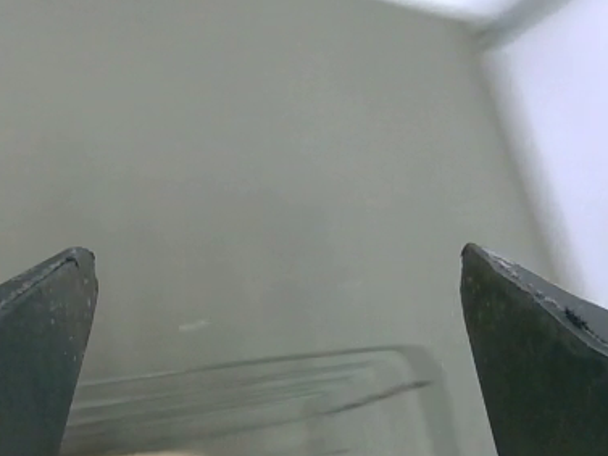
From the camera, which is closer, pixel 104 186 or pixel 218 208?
pixel 104 186

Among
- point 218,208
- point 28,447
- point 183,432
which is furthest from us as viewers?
point 218,208

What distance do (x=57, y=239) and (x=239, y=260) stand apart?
155 mm

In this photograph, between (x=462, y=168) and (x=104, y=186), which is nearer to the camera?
(x=104, y=186)

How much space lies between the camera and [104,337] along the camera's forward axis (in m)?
0.463

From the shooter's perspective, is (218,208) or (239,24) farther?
(239,24)

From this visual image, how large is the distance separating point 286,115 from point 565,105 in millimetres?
425

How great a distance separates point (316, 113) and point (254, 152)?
10.2 centimetres

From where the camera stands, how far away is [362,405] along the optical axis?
1.864 feet

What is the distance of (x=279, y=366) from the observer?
536 millimetres

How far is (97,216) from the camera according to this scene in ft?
1.612

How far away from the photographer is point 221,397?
49.8 centimetres

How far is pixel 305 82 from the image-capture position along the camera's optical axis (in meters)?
0.671

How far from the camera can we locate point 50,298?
121mm

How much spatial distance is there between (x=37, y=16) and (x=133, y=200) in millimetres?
183

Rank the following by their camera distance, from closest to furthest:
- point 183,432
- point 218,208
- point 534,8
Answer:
point 183,432, point 218,208, point 534,8

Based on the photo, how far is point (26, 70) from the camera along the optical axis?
499 mm

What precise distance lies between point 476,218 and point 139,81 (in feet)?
1.364

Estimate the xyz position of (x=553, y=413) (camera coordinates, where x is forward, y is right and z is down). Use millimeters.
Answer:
(103, 39, 29)

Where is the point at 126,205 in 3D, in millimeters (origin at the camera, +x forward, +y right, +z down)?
(508, -145, -19)

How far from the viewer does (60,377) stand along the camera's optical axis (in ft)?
0.417

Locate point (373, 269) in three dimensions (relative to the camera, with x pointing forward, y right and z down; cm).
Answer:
(62.9, 6.7, 4.0)

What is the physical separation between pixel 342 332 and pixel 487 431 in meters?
0.187
